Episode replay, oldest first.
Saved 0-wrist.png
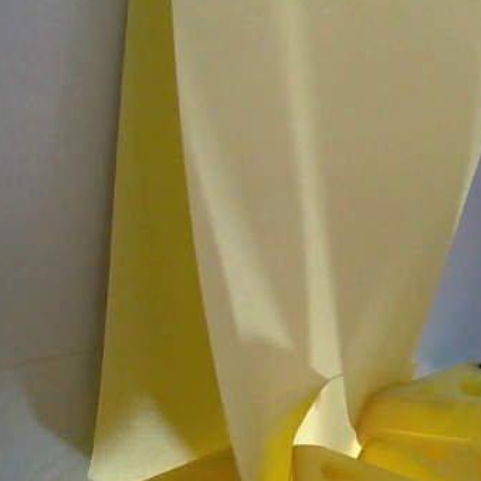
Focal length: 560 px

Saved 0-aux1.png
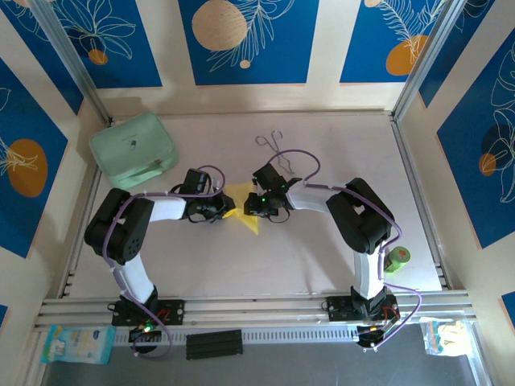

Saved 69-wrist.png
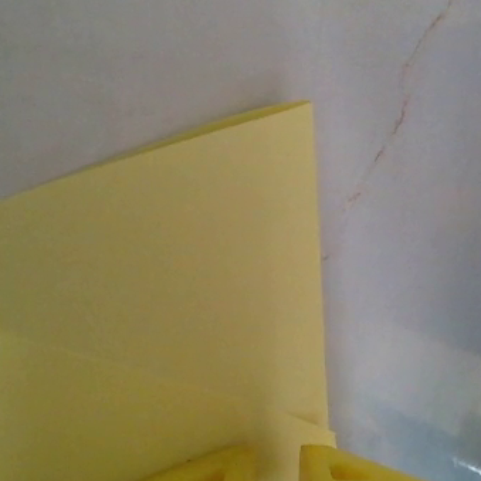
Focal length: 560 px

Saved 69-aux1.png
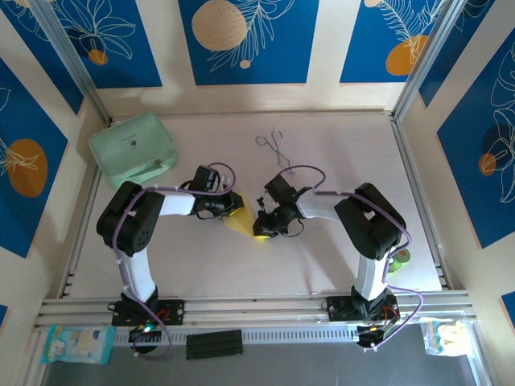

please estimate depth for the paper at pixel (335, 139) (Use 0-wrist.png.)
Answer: Approx. 95 millimetres.
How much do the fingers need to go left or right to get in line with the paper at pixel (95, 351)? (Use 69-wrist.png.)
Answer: 22 millimetres to the left.
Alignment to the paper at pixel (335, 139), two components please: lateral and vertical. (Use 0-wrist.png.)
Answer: 10 millimetres to the right; 50 millimetres up.
